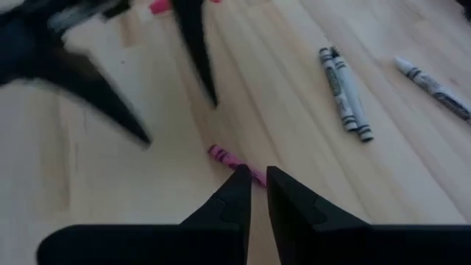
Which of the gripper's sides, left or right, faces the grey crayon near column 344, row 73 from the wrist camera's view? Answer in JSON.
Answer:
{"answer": "right"}
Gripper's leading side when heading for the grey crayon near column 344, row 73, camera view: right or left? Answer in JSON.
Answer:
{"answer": "right"}
